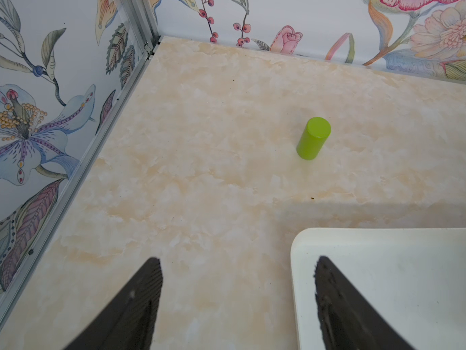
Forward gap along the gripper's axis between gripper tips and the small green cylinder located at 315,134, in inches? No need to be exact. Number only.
7
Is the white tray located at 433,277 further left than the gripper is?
No.
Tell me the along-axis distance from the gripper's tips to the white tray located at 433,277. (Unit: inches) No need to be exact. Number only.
4
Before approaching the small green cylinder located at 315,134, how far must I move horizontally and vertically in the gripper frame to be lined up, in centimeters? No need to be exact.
right: 9, down: 3
